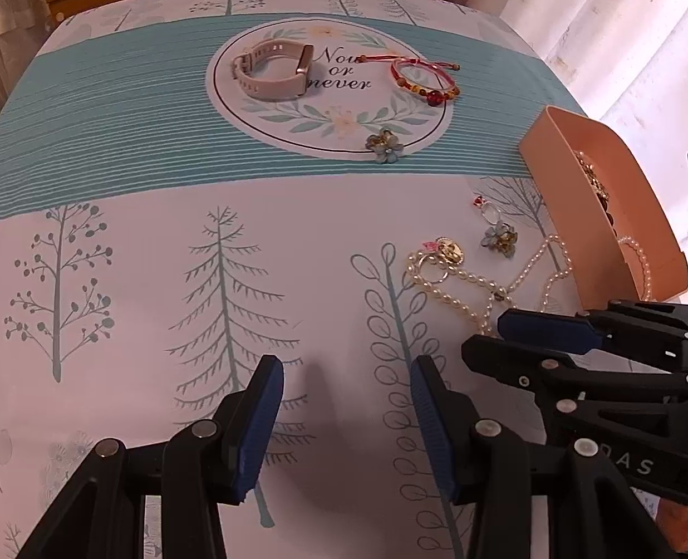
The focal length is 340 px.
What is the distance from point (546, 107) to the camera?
210mm

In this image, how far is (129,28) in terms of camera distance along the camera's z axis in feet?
0.774

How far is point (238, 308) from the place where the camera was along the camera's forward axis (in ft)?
0.528

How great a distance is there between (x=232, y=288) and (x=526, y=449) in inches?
5.67

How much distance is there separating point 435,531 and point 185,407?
138 millimetres

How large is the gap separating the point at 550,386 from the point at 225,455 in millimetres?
109

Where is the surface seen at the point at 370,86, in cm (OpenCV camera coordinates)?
(2.1, -15.5, 24.4)

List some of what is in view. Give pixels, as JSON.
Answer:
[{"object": "pearl necklace", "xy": [474, 288]}]

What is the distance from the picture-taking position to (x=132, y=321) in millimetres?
147

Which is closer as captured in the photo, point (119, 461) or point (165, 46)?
point (119, 461)

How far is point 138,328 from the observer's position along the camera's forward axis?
0.147 m

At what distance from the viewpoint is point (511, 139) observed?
25.5 cm

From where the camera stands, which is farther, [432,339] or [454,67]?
[454,67]

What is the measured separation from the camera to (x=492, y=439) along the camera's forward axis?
71 mm

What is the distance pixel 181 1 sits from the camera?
0.266m

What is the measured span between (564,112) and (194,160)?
291mm

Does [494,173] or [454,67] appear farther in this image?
[454,67]

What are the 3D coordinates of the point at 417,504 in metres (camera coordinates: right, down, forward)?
(0.036, 0.112, 0.140)
